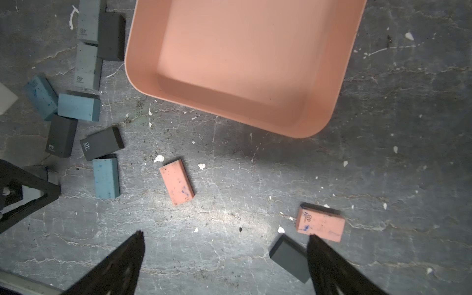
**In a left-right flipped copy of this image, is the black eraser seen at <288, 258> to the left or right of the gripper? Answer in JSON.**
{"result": "left"}

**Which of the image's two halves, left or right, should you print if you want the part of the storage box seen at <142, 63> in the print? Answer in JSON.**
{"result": "left"}

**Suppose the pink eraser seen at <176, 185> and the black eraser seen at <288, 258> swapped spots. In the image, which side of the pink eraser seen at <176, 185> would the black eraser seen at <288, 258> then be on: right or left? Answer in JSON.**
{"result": "left"}

